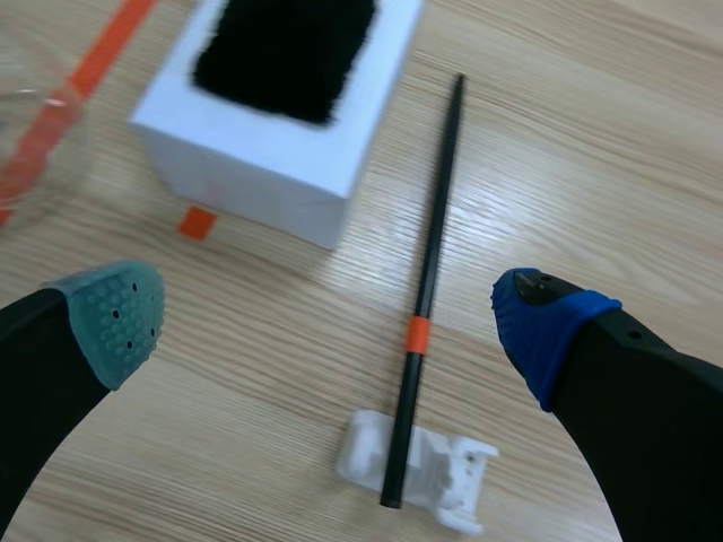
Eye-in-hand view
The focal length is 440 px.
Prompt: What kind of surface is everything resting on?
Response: A light wood-grain surface

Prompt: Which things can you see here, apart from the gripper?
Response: White box with black patch, black rod, white holder, orange tape, clear round item

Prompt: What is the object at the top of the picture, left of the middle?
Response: It is a white box with a fuzzy black patch on top.

Prompt: Determine whether the white box at [270, 169] or pixel [17, 296] is closer to the camera.
Response: the white box at [270, 169]

Prompt: What's the camera's distance to the small white holder at [446, 475]?
Response: 22.6 centimeters

